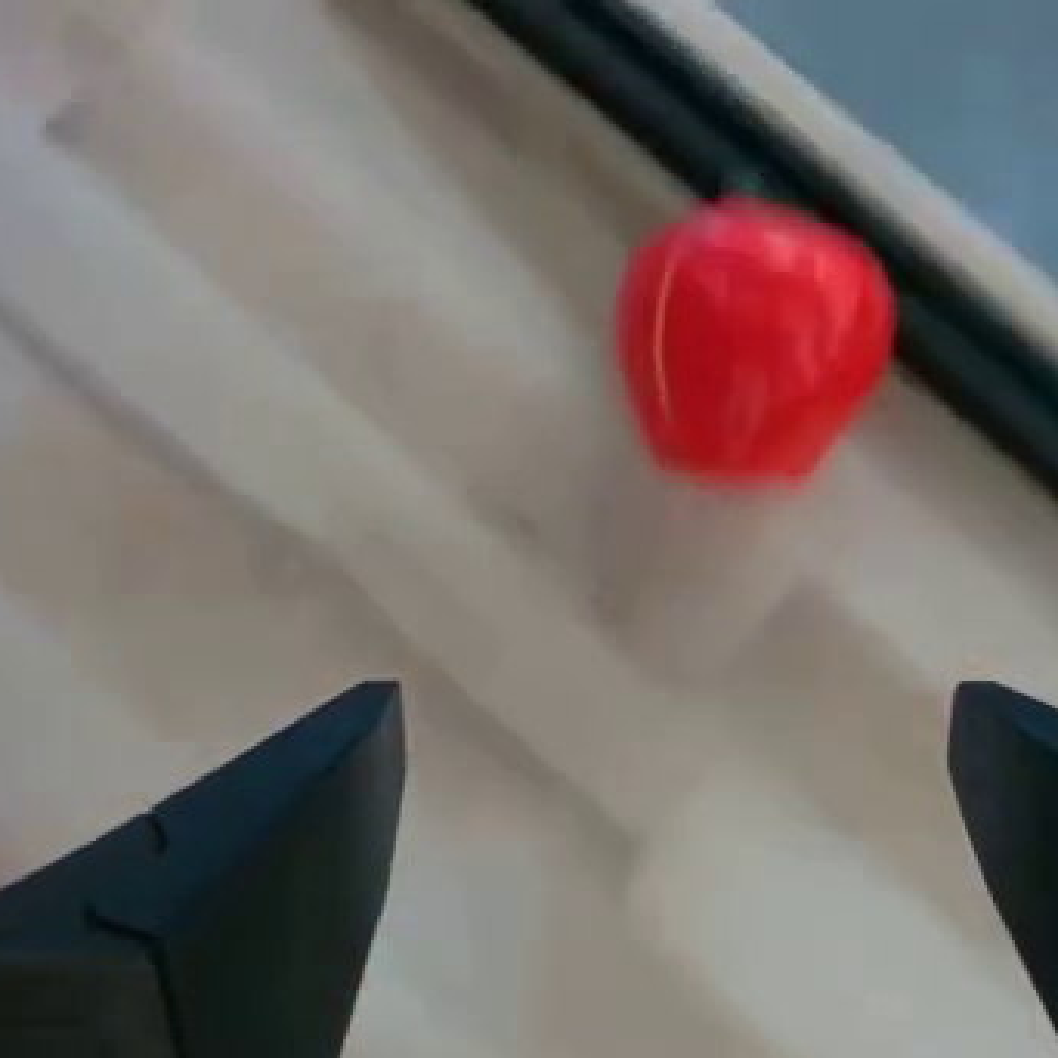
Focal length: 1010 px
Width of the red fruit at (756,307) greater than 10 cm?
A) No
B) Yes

A)

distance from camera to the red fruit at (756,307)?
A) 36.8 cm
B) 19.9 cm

B)

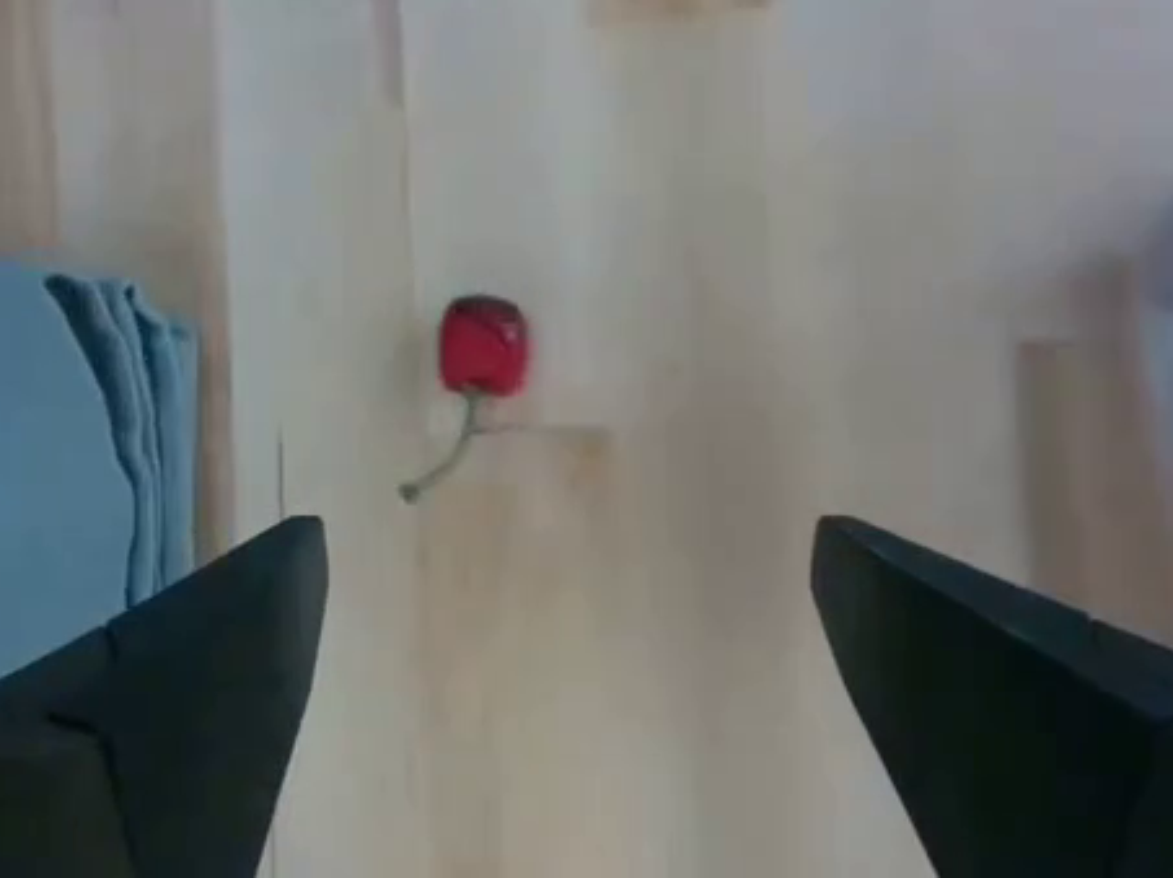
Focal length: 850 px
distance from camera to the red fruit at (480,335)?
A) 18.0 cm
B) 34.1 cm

A)

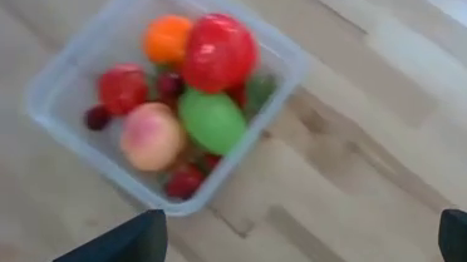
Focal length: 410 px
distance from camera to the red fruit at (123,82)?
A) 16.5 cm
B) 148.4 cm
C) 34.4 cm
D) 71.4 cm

C)

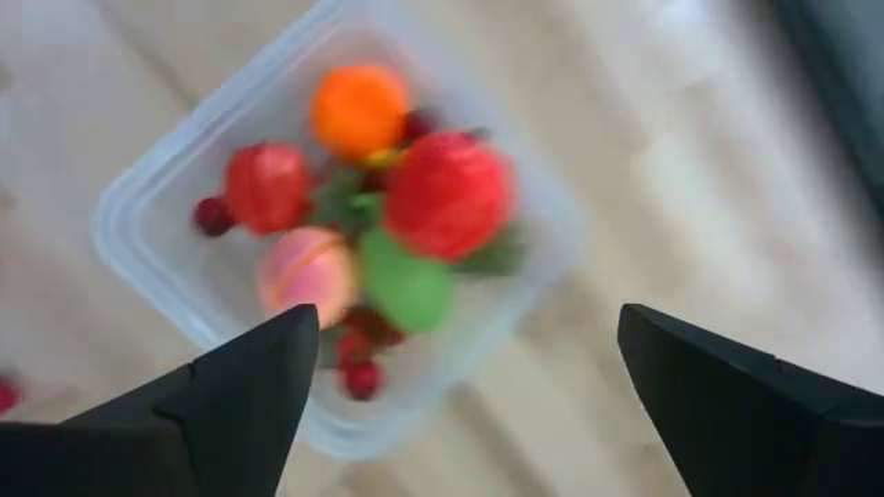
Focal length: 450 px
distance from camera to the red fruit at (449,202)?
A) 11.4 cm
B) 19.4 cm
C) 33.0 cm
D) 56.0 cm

B)

